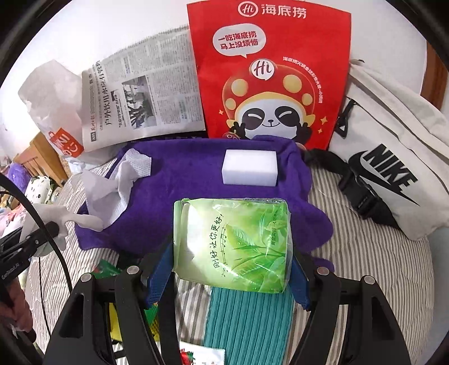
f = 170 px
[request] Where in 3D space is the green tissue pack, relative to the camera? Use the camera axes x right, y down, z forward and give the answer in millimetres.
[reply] [2, 30, 95]
